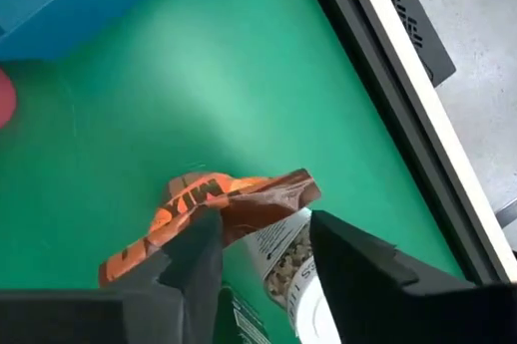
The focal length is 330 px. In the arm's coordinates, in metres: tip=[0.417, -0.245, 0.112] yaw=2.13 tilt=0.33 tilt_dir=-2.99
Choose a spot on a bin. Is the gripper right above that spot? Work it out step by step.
Bin: pixel (52, 8)
Where the gripper would land: (270, 221)
Gap right in the picture ≈ -0.083 m
Gap up in the picture ≈ 0.082 m
Picture right, in the arm's axes = (cos(yaw), sin(yaw)) = (cos(2.13), sin(2.13)) = (-0.531, 0.848)
Picture up, in the arm's axes = (-sin(yaw), cos(yaw)) = (-0.848, -0.531)
Move = gap right · picture right + gap up · picture up = -0.083 · (-0.531, 0.848) + 0.082 · (-0.848, -0.531) = (-0.025, -0.114) m
Goal = tip + move = (0.417, -0.245) + (-0.025, -0.114) = (0.392, -0.359) m
Distance to move = √((-0.025)² + (-0.114)²) = 0.117 m
Lined up (within 0.02 m)? 0.117 ≥ 0.02, so no
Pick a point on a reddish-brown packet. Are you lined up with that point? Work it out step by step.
Reddish-brown packet: pixel (257, 200)
Where the gripper would land: (270, 221)
Gap right in the picture ≈ -0.006 m
Gap up in the picture ≈ 0.009 m
Picture right, in the arm's axes = (cos(yaw), sin(yaw)) = (cos(2.13), sin(2.13)) = (-0.531, 0.848)
Picture up, in the arm's axes = (-sin(yaw), cos(yaw)) = (-0.848, -0.531)
Move = gap right · picture right + gap up · picture up = -0.006 · (-0.531, 0.848) + 0.009 · (-0.848, -0.531) = (-0.004, -0.010) m
Goal = tip + move = (0.417, -0.245) + (-0.004, -0.010) = (0.413, -0.255) m
Distance to move = √((-0.004)² + (-0.010)²) = 0.011 m
Lined up (within 0.02 m)? 0.011 < 0.02, so yes
